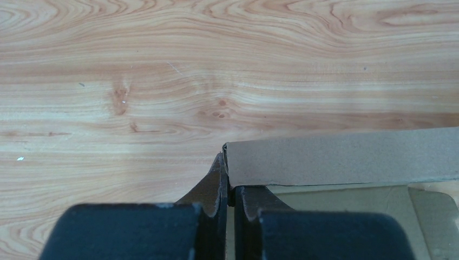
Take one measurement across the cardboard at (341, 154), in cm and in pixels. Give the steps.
Actual span: about 2.1 cm
Endpoints: (340, 134), (343, 183)
Span in the image = sqrt((343 - 340)^2 + (183 - 134)^2) = 49 px
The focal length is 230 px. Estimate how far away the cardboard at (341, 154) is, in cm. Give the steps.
Distance = focal length * actual span / span in the image = 230 * 2.1 / 49 = 9.9 cm
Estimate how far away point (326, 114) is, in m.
0.189
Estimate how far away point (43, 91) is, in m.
0.214
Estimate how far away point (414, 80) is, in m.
0.189
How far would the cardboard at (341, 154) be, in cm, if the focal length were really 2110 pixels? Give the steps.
Distance = focal length * actual span / span in the image = 2110 * 2.1 / 49 = 90.4 cm
